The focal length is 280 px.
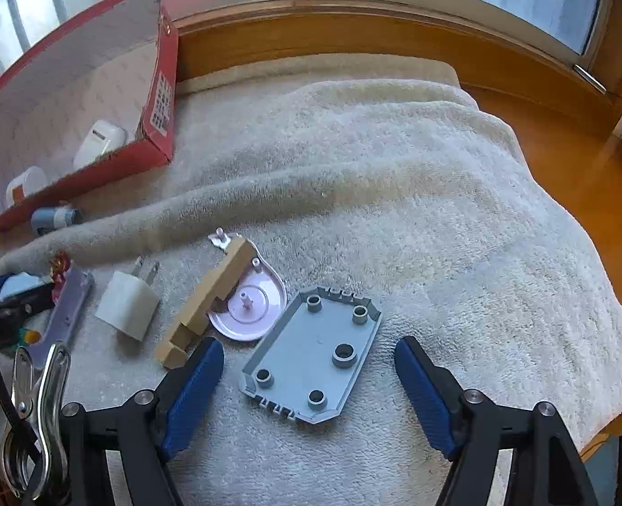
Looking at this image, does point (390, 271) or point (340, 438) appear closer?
point (340, 438)

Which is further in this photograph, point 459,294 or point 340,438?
point 459,294

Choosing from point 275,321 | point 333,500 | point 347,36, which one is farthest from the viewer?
point 347,36

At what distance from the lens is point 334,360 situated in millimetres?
108

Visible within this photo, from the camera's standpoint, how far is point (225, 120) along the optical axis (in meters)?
0.229

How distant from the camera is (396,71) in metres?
0.272

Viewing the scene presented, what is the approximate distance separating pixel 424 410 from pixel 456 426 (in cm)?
1.9

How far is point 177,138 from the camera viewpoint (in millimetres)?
220

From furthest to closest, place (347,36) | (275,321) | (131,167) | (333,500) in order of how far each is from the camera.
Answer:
(347,36) > (131,167) > (275,321) > (333,500)

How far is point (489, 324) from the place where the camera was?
12.2cm

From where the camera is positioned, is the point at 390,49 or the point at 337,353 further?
the point at 390,49

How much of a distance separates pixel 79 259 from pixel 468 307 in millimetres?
252

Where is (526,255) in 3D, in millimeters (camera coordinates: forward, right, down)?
(145, 142, 0)

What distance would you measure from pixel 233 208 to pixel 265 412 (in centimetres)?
11.3

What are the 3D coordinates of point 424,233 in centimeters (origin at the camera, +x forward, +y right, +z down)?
(16.3, 7.0, -1.3)

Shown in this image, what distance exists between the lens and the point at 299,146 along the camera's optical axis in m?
0.202

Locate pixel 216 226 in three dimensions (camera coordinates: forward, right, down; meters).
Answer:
(0.163, -0.057, -0.017)

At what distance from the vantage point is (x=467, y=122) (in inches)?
8.93

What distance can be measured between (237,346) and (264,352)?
18 mm

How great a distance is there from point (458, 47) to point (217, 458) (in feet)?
1.537

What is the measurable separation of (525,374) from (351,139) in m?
0.202

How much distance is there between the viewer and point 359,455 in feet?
0.288

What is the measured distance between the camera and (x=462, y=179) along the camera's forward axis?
182 millimetres
